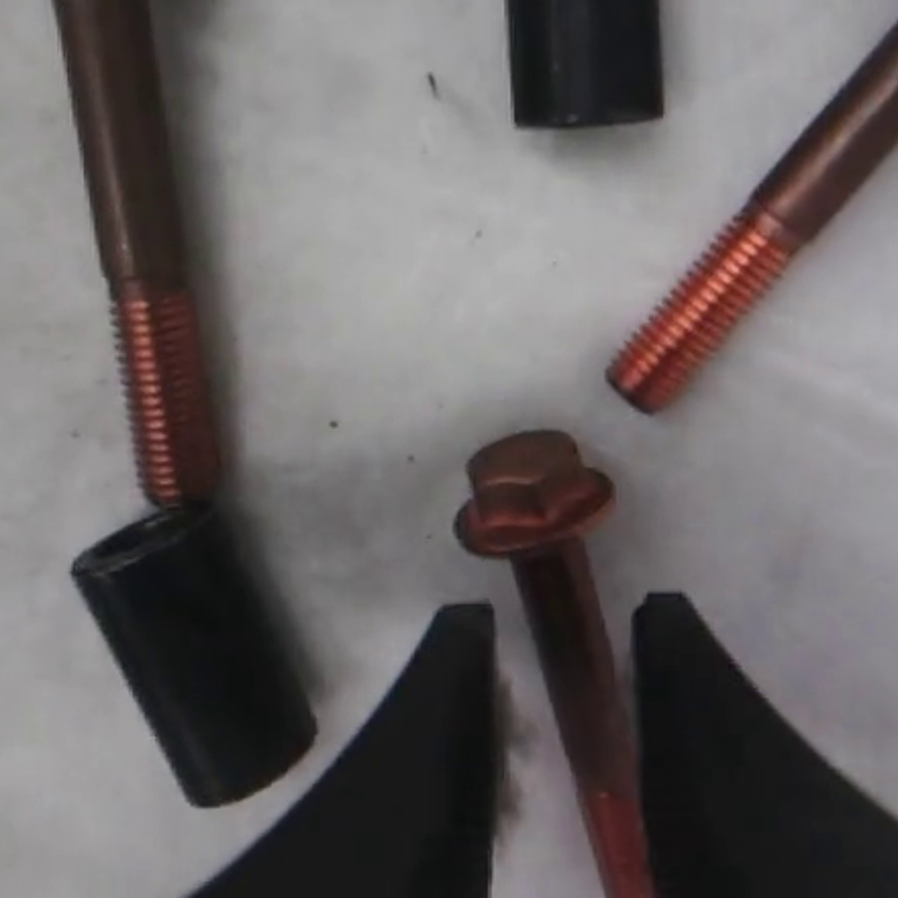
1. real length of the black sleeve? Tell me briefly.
Looks like 4cm.
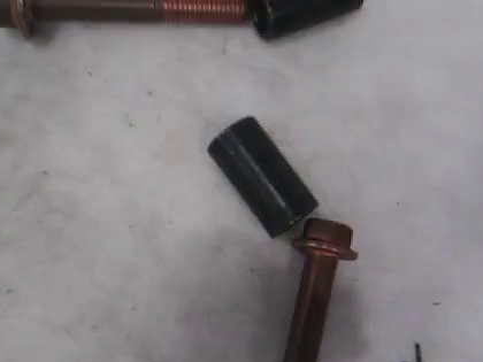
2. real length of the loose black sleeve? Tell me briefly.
Looks like 3cm.
